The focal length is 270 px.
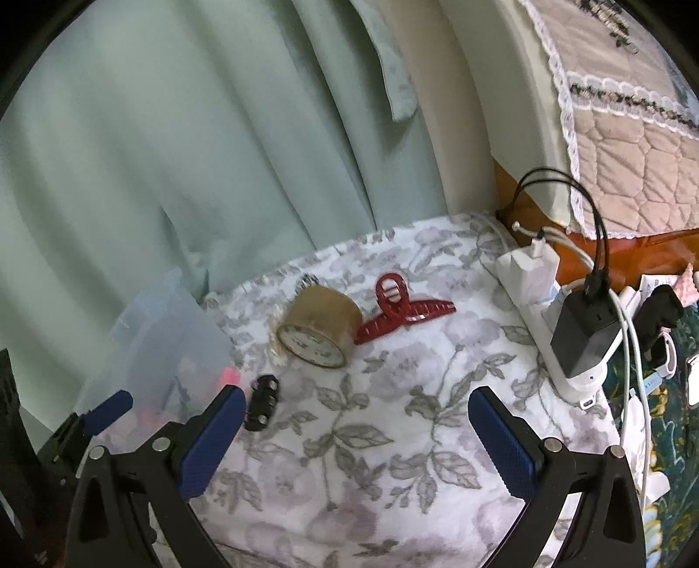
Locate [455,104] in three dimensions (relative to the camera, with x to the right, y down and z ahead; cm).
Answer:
(13.8, -27.7, 27.0)

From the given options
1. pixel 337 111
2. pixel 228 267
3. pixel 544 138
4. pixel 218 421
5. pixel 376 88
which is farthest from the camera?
pixel 228 267

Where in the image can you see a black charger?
(586, 337)

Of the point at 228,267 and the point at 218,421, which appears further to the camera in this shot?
the point at 228,267

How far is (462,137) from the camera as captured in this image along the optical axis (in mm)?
313

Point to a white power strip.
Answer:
(584, 384)

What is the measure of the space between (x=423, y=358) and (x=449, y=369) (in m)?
0.03

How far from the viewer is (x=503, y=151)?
0.25 metres

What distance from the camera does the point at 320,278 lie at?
17.62 inches

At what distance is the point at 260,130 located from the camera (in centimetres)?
29.5

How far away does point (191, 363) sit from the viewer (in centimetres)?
31.5

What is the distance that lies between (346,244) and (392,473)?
37.0 cm

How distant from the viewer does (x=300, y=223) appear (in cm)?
45.6

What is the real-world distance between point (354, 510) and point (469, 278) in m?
0.29

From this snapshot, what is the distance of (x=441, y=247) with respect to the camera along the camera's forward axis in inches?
14.89

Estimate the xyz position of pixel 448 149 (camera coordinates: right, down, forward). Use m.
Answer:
(0.145, -0.240, 0.342)

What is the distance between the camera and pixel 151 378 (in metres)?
0.24

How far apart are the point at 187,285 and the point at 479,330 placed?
587 millimetres
